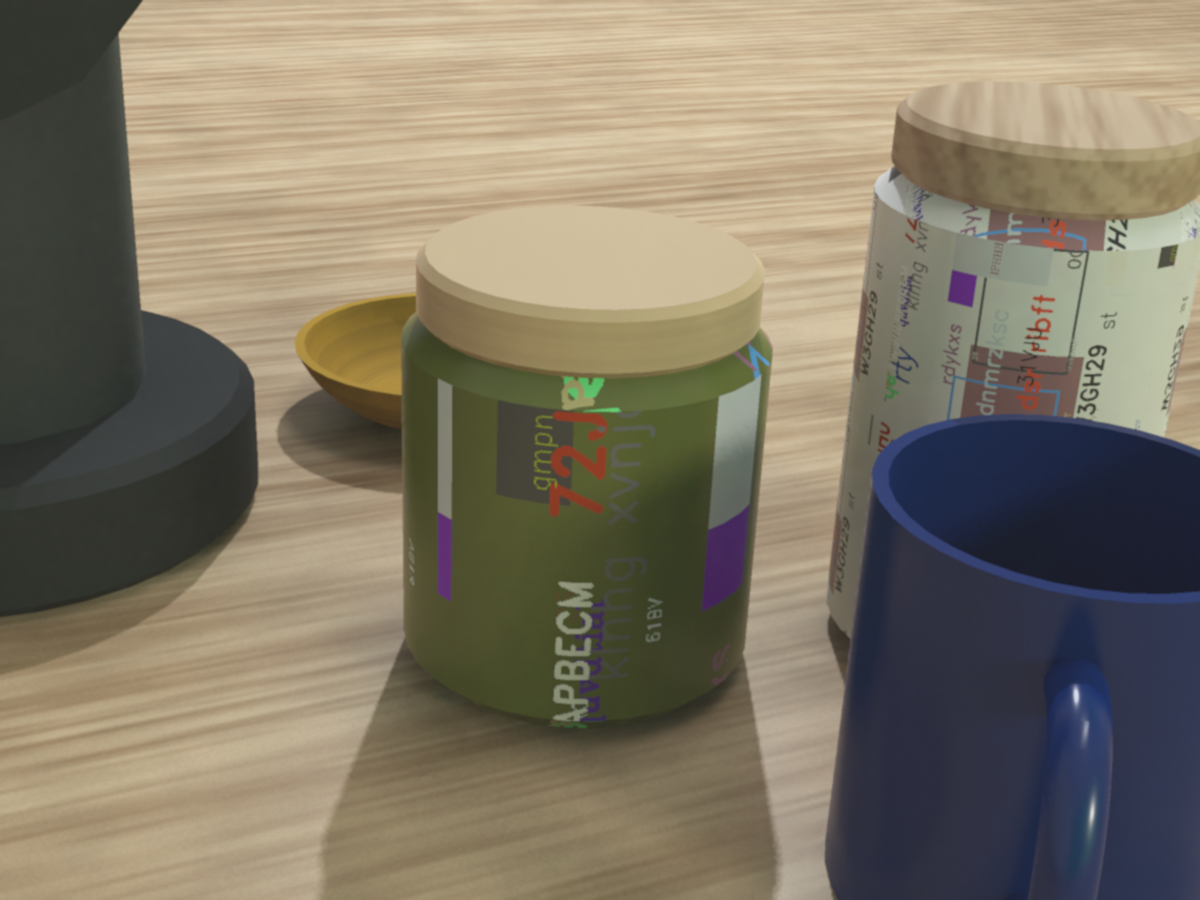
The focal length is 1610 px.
The image puts the spot at x=270, y=566 at a depth of 43 cm.
The estimated depth of the jar located at x=581, y=460 from the camera is 33 cm.
The z-distance from the camera to the spot at x=1174, y=880 is 28 cm.
Of the pair the spot at x=841, y=8 and the spot at x=66, y=20, the one farther out is the spot at x=841, y=8.
Weighing the spot at x=868, y=386 against the spot at x=1172, y=498 for camera distance, the nearer is the spot at x=1172, y=498.
From where the picture was taken, the spot at x=63, y=338 is about 41 cm away.
